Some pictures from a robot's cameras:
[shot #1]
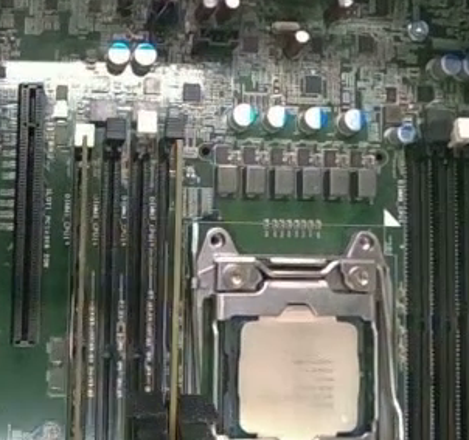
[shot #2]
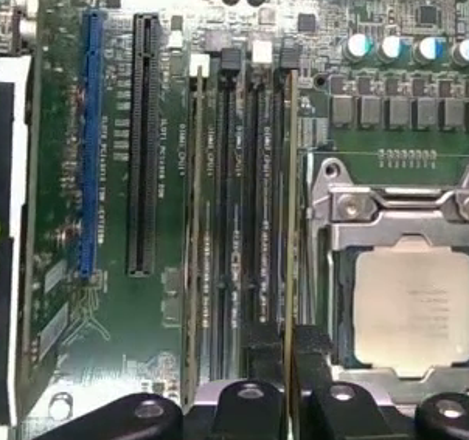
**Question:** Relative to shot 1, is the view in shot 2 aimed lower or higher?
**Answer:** lower

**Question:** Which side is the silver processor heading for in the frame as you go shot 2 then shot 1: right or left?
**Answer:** left

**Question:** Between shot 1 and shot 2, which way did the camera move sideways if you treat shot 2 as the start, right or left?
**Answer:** right

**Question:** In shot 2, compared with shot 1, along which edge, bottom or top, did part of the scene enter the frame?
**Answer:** bottom

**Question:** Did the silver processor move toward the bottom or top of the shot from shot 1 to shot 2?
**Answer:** top

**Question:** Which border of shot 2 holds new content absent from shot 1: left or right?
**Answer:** left

